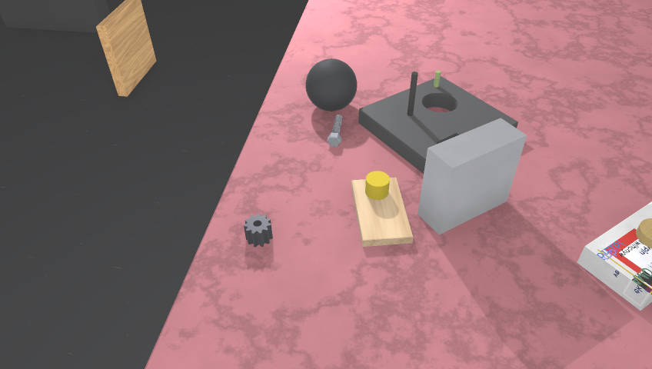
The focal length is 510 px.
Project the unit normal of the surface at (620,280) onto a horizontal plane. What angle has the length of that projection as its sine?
90 deg
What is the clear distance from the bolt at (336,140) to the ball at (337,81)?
0.3 inches
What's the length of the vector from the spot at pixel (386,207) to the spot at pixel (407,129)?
4.2 inches
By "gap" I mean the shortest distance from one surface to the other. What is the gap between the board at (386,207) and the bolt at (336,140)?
2.4 inches
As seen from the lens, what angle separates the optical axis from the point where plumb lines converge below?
48 deg
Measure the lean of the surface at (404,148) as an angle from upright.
1 deg
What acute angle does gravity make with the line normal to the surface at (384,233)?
0 deg
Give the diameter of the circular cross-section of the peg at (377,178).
0.8 inches
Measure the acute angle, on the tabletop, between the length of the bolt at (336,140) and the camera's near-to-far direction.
8 deg
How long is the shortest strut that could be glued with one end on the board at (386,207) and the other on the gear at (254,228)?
2.9 inches
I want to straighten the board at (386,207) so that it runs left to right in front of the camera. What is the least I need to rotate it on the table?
85 deg
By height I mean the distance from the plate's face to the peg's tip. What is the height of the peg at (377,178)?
0.6 inches
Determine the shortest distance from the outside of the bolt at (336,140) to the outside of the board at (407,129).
0.7 inches
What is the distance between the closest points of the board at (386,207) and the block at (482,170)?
0.5 inches
